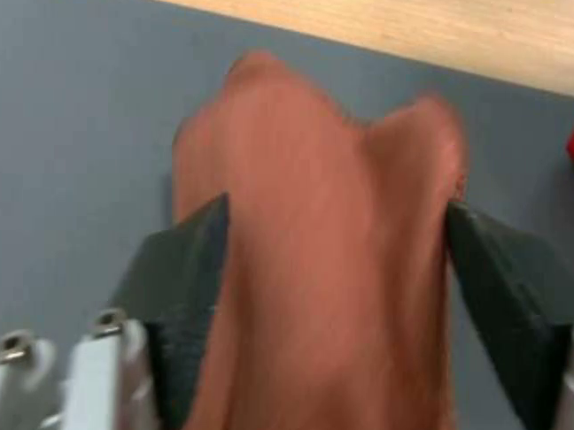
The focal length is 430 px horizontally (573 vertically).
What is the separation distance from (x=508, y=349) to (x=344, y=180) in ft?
0.217

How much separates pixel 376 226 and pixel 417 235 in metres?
0.015

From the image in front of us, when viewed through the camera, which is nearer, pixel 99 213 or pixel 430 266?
pixel 430 266

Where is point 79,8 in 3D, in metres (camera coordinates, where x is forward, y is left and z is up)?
(0.323, 0.154, 0.115)

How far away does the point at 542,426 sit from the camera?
9.0 cm

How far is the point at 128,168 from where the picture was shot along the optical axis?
22.9 cm

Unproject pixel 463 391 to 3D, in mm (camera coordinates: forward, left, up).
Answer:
(175, -73, -54)

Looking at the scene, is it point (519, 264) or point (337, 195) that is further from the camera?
point (337, 195)

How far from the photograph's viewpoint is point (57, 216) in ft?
0.670

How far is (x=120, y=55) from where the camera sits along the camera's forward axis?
292 millimetres

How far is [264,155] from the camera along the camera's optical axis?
145mm

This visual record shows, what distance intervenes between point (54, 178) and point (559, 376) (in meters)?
0.220

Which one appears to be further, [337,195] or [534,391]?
[337,195]

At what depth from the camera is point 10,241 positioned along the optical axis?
0.630 ft

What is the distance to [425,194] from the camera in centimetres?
13.2

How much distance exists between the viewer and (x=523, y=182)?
0.266m

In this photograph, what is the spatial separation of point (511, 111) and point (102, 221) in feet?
0.939
